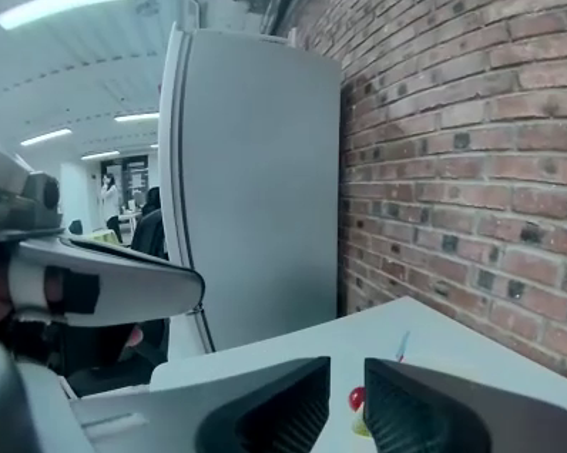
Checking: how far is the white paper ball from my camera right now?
I'd need a view that shows the white paper ball, and this one doesn't.
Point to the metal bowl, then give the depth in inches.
I'd need a view that shows the metal bowl, and this one doesn't.
